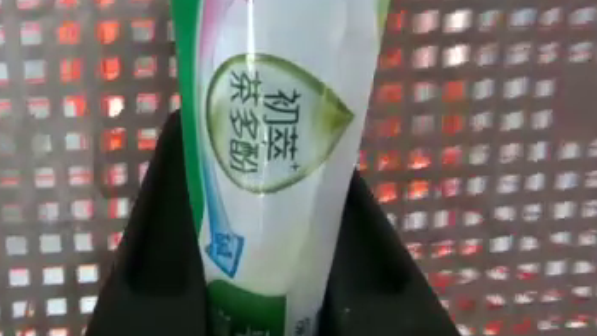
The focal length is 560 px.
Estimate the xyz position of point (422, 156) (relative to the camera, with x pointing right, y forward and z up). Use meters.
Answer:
(0.041, 0.197, 0.004)

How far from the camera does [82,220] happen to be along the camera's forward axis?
0.18 metres

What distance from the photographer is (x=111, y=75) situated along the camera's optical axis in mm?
165

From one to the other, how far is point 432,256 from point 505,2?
0.09 metres

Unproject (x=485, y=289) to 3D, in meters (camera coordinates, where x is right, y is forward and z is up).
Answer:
(0.067, 0.218, -0.044)

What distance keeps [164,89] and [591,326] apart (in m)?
0.19

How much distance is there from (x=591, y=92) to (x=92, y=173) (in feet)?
0.56

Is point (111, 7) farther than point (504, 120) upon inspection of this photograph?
No

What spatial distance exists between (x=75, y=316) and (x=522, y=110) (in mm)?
169

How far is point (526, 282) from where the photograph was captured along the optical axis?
222mm

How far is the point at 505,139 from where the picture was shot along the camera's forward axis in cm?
20.3

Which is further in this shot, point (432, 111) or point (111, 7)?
point (432, 111)

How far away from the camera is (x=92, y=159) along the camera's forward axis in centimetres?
17.1

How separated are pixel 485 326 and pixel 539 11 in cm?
11.5

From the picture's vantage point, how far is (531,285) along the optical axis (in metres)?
0.22

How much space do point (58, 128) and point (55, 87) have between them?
0.01 meters

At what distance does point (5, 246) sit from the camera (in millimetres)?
171

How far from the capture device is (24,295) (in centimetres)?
17.8

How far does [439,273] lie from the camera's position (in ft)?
0.69

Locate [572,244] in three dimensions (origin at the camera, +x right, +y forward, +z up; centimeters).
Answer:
(9.8, 22.2, -2.8)
